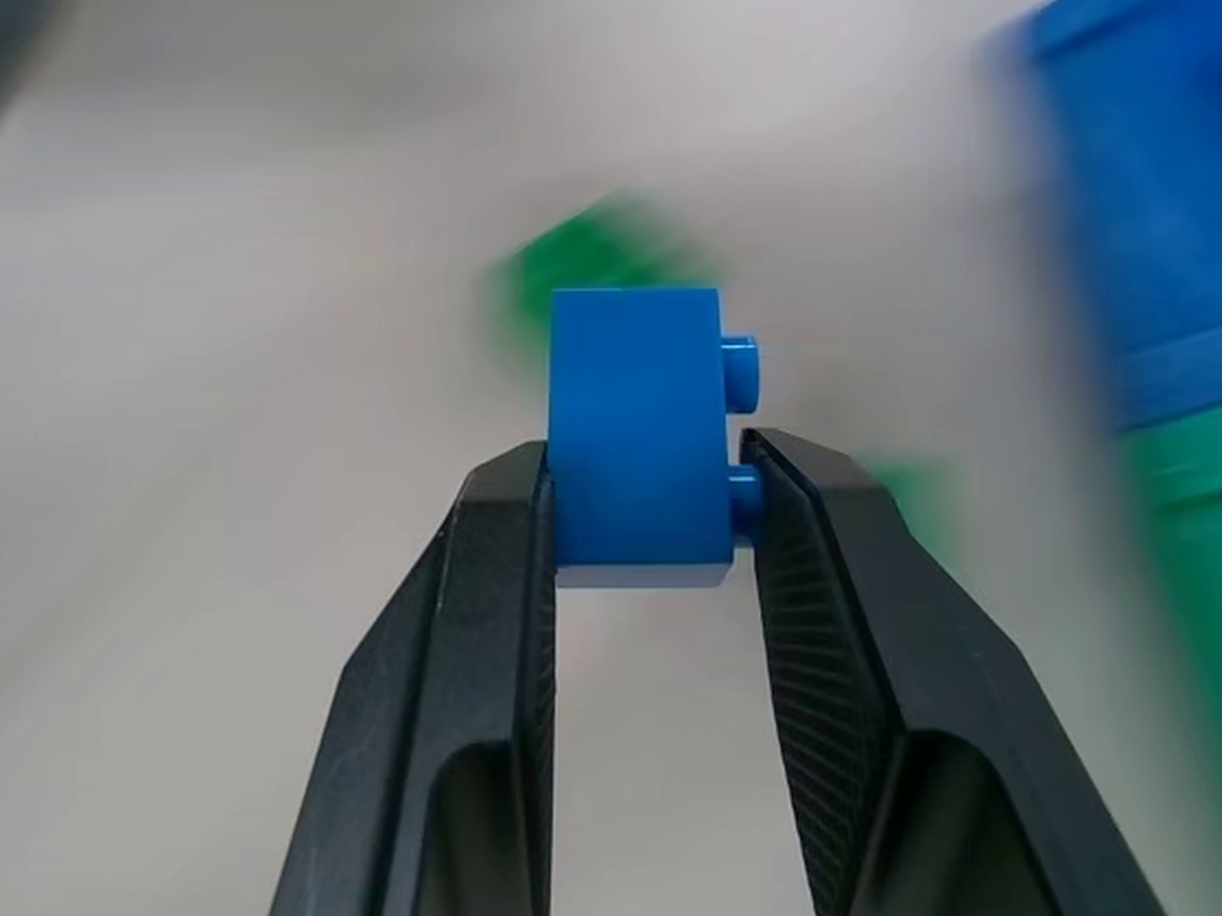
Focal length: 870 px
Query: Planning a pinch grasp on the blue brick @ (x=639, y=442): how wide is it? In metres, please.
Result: 0.019
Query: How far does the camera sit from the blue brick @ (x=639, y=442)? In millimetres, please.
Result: 93
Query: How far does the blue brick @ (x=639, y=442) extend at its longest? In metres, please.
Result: 0.034
